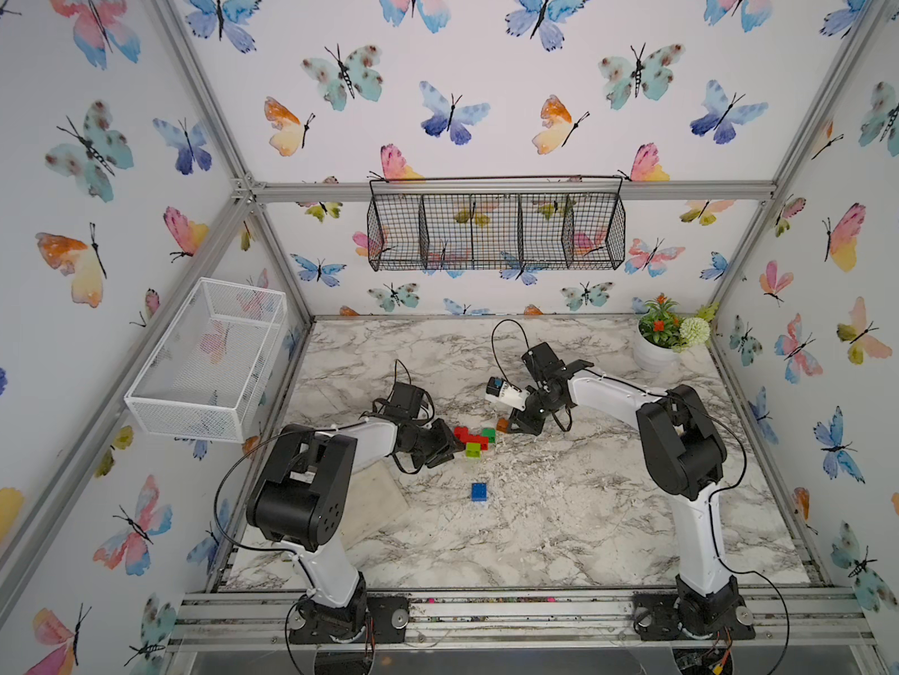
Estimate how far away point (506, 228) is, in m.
1.003
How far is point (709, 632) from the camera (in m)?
0.688
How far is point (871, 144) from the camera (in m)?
0.738
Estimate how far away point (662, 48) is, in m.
0.769
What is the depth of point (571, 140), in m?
0.896
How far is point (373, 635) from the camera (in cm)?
73.5
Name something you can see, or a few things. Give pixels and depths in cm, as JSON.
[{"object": "blue lego brick", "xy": [480, 490], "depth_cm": 89.1}, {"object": "black wire basket", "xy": [441, 221], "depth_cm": 99.2}, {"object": "white mesh basket", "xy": [215, 360], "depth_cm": 88.5}, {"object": "potted flower plant", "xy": [661, 336], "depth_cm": 100.7}, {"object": "aluminium front rail", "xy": [199, 621], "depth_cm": 76.4}]
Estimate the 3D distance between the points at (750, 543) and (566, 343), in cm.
61.1
